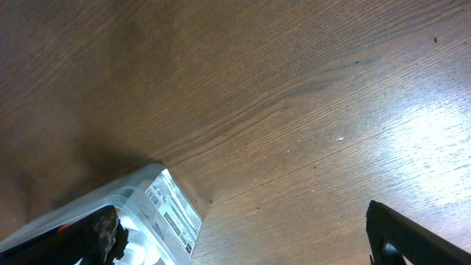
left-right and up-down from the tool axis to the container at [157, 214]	left: 8 cm, down: 11 cm
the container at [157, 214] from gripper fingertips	18 cm
